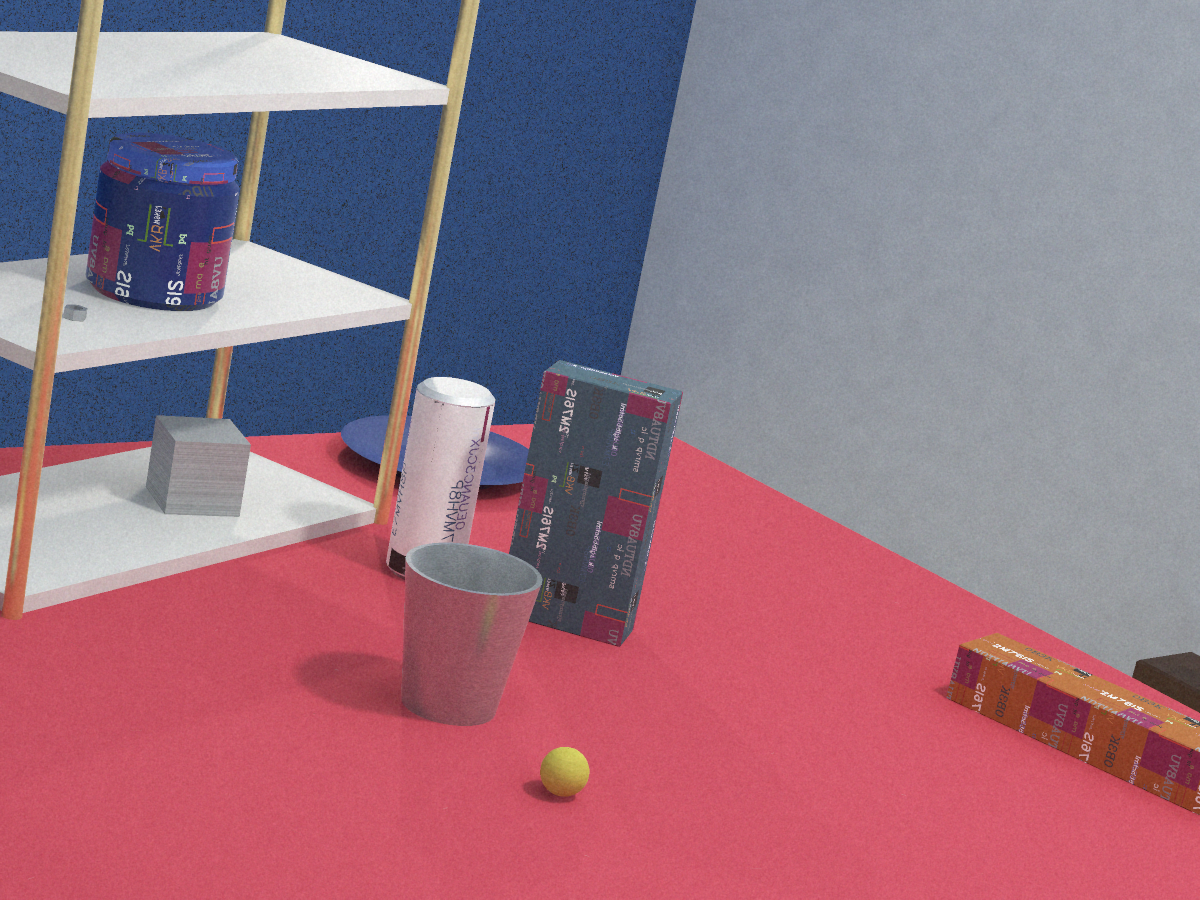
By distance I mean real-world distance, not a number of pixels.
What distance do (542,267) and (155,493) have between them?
3.202 meters

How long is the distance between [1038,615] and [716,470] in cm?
250.6

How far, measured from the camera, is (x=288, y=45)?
1717mm

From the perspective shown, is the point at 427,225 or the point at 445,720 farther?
the point at 427,225

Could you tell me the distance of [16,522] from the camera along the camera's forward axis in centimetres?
145.9

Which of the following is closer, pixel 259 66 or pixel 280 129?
pixel 259 66

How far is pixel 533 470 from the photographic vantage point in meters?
1.609

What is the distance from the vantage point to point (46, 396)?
143.7 centimetres

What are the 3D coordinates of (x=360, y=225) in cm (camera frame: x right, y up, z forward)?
(-43.6, 40.9, 449.2)

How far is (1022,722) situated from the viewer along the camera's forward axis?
1.613 metres

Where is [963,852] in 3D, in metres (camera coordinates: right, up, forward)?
(0.209, -0.232, 1.419)

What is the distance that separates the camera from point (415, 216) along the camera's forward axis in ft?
15.023

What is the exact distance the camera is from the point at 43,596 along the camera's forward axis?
4.918 feet

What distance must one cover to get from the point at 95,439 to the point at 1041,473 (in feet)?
5.472

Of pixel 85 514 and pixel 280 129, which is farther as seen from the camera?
pixel 280 129

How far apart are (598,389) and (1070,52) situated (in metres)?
2.918

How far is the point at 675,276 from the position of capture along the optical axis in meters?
5.004
